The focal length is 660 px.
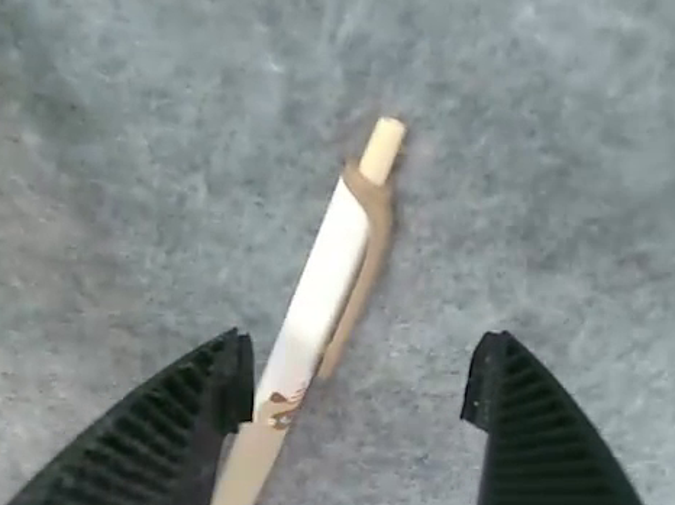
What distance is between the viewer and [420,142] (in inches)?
5.07

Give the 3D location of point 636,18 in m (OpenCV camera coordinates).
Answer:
(0.052, -0.041, 0.119)

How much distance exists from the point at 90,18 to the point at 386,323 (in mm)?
87

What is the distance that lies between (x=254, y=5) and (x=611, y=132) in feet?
0.232

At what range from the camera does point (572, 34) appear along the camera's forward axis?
12.0cm

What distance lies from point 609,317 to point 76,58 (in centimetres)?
12.3

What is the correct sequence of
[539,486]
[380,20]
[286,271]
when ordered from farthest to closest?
[286,271]
[380,20]
[539,486]

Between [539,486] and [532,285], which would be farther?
[532,285]

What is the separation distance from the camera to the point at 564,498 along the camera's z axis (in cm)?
8.7

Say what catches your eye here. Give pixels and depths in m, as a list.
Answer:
- pen (316, 317): 0.145 m

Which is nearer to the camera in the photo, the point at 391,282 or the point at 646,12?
the point at 646,12

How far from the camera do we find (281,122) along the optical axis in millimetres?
126

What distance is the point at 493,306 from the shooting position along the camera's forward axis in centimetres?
14.8

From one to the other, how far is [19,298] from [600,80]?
12.8 cm

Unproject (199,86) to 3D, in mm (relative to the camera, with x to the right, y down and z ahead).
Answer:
(-26, -31, 122)

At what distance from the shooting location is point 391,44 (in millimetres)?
120

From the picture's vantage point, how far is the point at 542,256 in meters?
0.142

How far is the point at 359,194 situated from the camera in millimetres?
129
